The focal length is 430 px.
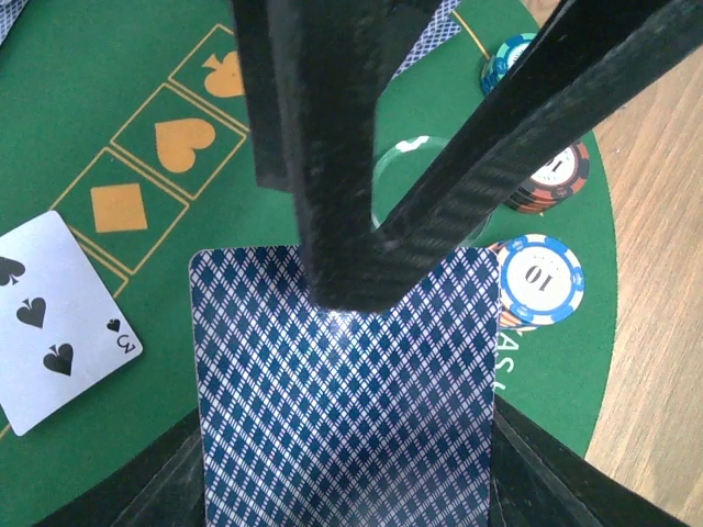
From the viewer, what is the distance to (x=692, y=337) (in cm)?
20.4

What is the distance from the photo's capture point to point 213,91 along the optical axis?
22.4 centimetres

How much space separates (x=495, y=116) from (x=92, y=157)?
0.217 meters

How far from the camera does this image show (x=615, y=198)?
8.61 inches

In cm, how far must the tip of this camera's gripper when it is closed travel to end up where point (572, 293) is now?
13.2

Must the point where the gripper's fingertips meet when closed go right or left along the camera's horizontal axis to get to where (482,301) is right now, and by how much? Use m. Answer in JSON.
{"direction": "right", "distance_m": 0.024}

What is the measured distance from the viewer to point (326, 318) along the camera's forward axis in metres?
0.081

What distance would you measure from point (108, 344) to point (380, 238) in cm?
17.3

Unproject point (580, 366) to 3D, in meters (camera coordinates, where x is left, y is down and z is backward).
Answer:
(-0.106, 0.045, -0.198)

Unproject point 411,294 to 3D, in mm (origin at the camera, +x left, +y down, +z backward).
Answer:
(-11, 5, -80)

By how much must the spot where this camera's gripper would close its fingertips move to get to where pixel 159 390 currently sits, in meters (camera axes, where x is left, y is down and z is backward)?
(0.085, 0.020, -0.096)

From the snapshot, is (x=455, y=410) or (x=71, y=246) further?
(x=71, y=246)

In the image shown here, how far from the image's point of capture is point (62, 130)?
0.713 feet

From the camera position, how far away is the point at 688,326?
205mm

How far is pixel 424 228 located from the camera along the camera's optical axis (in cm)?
6.6

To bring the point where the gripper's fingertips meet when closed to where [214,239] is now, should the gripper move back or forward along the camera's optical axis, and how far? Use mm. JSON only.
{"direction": "forward", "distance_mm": 111}

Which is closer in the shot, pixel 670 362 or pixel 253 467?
pixel 253 467

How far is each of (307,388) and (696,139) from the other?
25.9 centimetres

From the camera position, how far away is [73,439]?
0.185 metres

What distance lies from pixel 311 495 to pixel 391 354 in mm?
33

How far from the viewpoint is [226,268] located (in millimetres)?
77

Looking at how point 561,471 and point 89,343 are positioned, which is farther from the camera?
point 89,343

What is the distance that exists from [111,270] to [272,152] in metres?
0.131

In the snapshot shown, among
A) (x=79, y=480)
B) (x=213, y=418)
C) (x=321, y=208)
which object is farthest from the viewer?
(x=79, y=480)

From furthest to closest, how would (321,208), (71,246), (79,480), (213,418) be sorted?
(71,246) → (79,480) → (213,418) → (321,208)

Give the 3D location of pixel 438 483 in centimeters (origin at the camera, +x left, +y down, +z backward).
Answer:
(-1.7, 4.2, -8.3)

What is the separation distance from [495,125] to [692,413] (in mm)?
211
